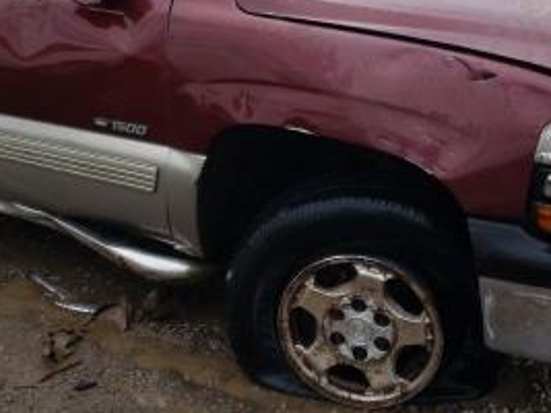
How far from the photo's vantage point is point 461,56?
2575 mm

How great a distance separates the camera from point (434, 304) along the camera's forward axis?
9.64 feet

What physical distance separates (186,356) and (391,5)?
1488 mm

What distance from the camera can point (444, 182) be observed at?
8.65 ft

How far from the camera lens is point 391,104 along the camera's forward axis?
2.66 m

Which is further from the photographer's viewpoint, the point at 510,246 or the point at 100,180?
the point at 100,180

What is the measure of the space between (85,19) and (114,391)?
3.96 feet

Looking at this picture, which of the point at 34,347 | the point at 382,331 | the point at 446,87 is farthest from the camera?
the point at 34,347

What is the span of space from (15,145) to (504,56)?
1835mm

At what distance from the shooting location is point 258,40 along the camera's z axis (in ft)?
9.42

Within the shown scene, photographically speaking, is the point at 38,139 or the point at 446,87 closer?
the point at 446,87

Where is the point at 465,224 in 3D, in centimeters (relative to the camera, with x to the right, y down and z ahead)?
(51, 4, 282)

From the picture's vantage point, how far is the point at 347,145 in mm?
2845

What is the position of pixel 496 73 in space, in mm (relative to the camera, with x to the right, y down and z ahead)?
(540, -328, 2525)

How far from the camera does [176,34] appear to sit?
303 cm

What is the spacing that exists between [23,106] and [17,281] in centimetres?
95

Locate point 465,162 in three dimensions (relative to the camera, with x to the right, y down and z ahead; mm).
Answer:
(474, -113, 2596)

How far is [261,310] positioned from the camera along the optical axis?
3193mm

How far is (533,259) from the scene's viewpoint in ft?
8.49

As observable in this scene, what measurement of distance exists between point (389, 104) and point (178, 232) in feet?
3.13

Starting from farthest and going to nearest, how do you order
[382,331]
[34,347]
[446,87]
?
[34,347] > [382,331] > [446,87]

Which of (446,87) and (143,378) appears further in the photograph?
(143,378)

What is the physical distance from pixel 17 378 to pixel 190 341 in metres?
0.62
